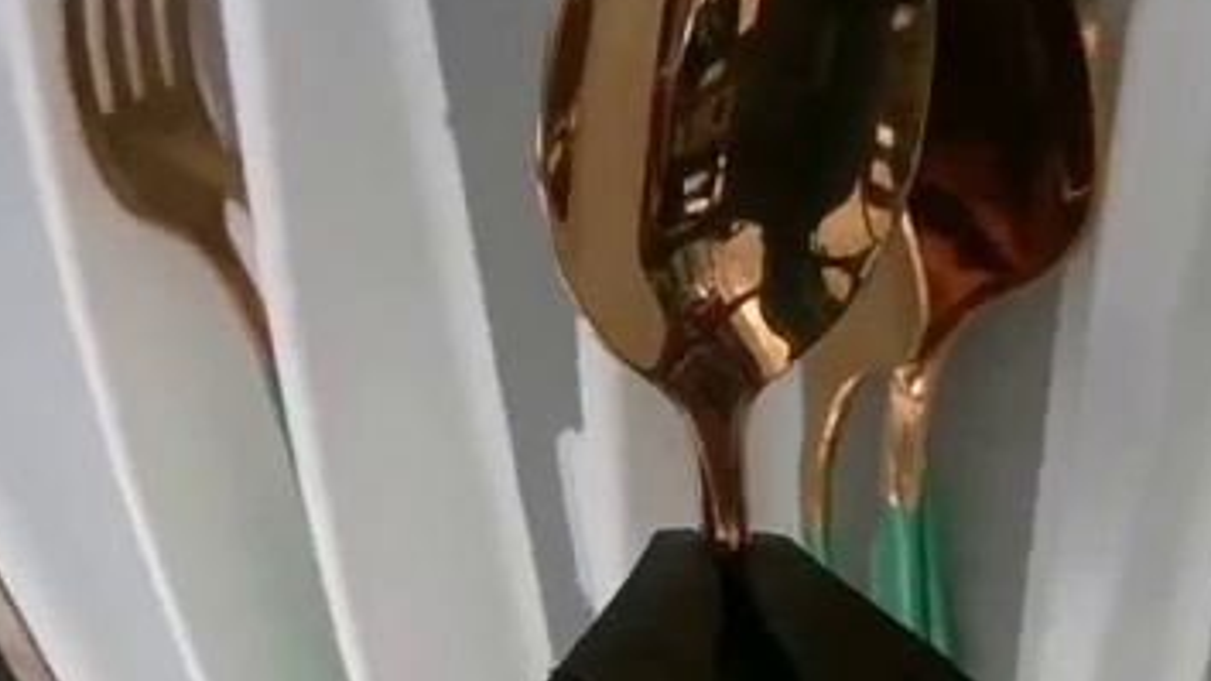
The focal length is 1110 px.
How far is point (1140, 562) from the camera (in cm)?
13.7
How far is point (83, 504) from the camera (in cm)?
24.6
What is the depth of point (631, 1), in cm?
9.3
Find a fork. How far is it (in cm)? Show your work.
Position in the image: (162, 155)
Opposite edges: (84, 126), (202, 104)
Apparent span = sqrt((202 - 84)**2 + (126 - 104)**2) = 120 px
Physical span ~ 2.0 cm
Depth = focal length * physical span / apparent span = 1110 * 2.0 / 120 = 18.5 cm
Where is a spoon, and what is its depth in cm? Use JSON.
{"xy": [1007, 189], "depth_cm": 10.7}
